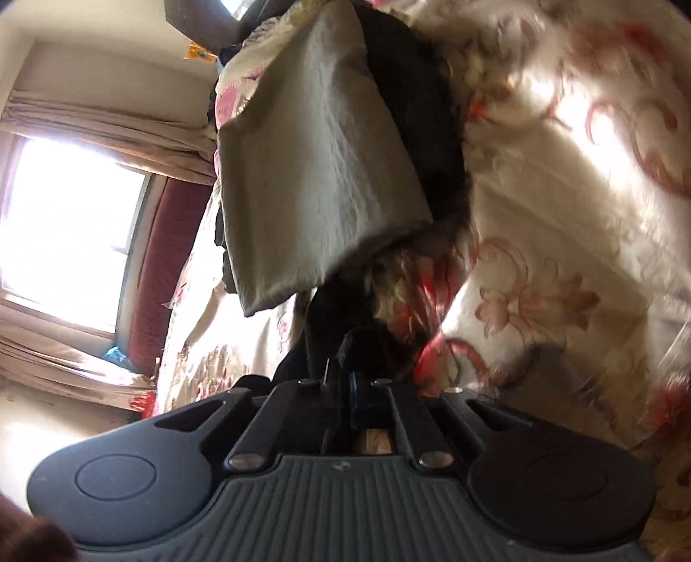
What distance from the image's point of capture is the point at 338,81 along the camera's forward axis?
0.426 ft

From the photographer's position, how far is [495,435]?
60mm

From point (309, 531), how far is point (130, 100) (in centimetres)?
260.2

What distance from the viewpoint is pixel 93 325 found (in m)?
2.140

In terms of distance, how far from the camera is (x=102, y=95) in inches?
60.20

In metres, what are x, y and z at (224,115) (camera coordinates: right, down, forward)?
(-0.301, -0.464, 0.726)

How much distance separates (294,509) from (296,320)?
22.8 cm

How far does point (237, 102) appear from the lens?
63.2cm

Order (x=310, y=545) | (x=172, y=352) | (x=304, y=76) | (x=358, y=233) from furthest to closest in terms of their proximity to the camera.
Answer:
(x=172, y=352) > (x=304, y=76) > (x=358, y=233) > (x=310, y=545)

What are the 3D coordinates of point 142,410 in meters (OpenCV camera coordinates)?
(-1.682, 1.038, 2.252)

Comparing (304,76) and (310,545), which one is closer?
(310,545)

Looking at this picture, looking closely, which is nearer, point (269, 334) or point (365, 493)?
point (365, 493)

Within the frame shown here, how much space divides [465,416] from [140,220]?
2556 mm

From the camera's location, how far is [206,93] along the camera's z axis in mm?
1890

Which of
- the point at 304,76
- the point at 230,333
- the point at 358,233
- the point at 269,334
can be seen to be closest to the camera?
the point at 358,233

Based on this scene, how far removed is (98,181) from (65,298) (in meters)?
1.021

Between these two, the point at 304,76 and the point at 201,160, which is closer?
the point at 304,76

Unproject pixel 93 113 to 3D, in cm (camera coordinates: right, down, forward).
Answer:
(-171.6, -124.3, 150.4)

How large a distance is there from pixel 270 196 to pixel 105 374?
274.4 cm

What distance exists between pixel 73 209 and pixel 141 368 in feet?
4.679

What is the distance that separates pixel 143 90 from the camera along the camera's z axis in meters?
1.671

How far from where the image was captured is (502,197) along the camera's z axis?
11.1 cm

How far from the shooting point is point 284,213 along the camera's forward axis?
0.637 feet
